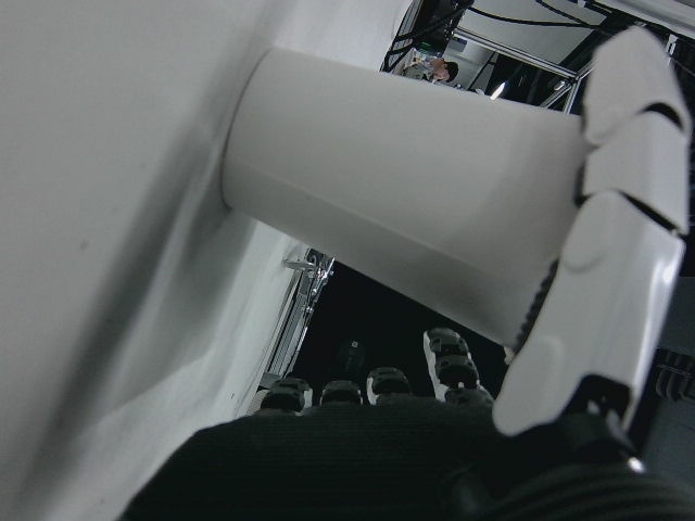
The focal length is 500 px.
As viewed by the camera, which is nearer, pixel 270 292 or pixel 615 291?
pixel 615 291

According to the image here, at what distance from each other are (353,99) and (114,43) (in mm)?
70

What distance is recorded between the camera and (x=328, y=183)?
13.4cm

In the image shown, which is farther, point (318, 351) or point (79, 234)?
point (318, 351)

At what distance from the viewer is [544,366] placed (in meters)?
0.075

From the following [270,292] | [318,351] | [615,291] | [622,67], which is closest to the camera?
[615,291]

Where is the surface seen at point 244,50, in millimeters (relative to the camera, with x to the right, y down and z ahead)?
(-27, -55, 129)

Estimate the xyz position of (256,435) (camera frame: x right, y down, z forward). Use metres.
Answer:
(-0.016, 0.030, 0.089)

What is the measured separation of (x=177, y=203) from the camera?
0.123 meters

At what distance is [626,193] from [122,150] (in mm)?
85

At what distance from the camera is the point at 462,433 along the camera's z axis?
0.289 feet

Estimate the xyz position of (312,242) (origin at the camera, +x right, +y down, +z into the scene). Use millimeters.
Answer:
(-11, -7, 154)

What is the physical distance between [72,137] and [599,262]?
0.266 ft

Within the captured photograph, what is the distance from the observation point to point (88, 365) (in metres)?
0.108

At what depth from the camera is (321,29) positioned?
205 millimetres

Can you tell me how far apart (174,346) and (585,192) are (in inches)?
5.21

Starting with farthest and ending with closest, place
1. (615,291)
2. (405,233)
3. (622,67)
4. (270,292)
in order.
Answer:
(270,292)
(405,233)
(622,67)
(615,291)

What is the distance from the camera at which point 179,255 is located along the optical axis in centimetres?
13.8

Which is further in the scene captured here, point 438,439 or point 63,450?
point 63,450

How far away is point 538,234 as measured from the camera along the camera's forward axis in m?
0.113

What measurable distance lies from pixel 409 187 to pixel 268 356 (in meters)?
0.398

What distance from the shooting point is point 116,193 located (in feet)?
0.304

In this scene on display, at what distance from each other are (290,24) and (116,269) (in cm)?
10.0
